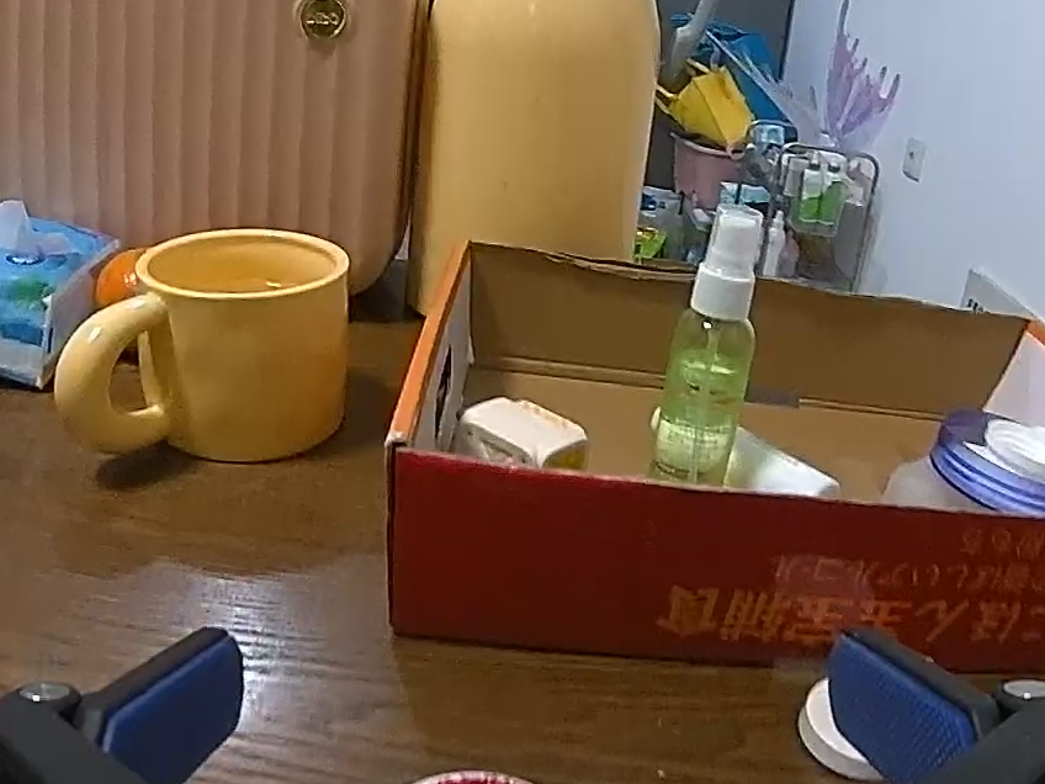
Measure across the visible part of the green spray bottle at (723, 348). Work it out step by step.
Real size ≈ 3.2 cm
Opposite edges: (673, 337), (753, 355)
Size in pixels = √((753 - 673)² + (355 - 337)²) = 82 px
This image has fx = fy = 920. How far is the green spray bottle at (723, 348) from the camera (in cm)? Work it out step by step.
Depth = focal length × real size / size in pixels = 920 × 3.2 / 82 = 35.9 cm
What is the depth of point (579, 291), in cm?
47.6
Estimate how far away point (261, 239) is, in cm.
42.8
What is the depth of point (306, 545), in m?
0.336
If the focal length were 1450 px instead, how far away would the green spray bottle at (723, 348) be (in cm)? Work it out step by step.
Depth = focal length × real size / size in pixels = 1450 × 3.2 / 82 = 56.6 cm
